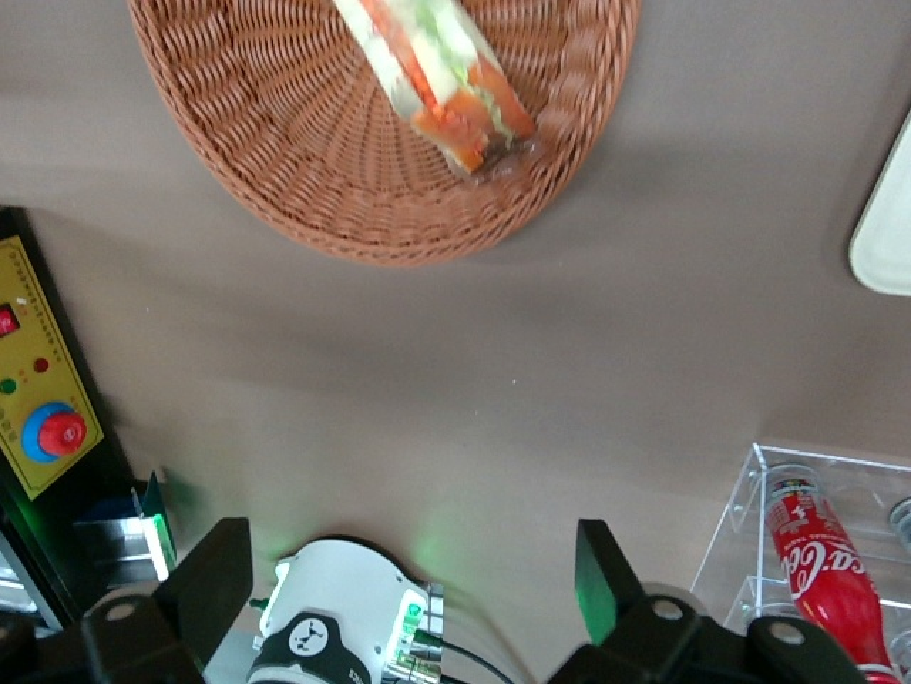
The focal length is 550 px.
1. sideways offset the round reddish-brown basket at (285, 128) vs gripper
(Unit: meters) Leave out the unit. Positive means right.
-0.110
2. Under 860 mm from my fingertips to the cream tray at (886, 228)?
yes
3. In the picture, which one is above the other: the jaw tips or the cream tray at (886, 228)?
the cream tray at (886, 228)
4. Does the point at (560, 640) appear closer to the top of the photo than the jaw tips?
no
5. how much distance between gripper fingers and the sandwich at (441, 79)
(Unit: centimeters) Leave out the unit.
19.7
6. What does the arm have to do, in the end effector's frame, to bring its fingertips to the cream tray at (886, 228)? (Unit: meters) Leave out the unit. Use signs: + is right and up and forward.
[0.286, 0.097, 0.204]
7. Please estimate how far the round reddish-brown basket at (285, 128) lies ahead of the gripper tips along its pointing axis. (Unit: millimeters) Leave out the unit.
261
